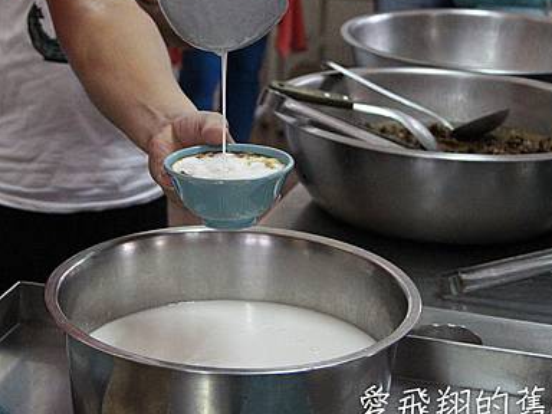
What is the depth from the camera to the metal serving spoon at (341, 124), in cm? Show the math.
Edge pixels: (264, 101), (403, 147)
True span across the view ~ 18.1 cm
Apparent span = sqrt((403 - 264)**2 + (147 - 101)**2) = 146 px
Focal length ~ 1140 px
Distance = focal length * true span / apparent span = 1140 * 18.1 / 146 = 141.3 cm
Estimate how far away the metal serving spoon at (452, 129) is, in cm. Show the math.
Edge pixels: (325, 64), (508, 114)
True span across the view ~ 24.8 cm
Apparent span = sqrt((508 - 325)**2 + (114 - 64)**2) = 190 px
Distance = focal length * true span / apparent span = 1140 * 24.8 / 190 = 148.8 cm
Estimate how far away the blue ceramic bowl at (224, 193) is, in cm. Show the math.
Edge pixels: (163, 167), (294, 167)
True span across the view ~ 11.7 cm
Apparent span = 294 - 163 = 131 px
Distance = focal length * true span / apparent span = 1140 * 11.7 / 131 = 101.8 cm
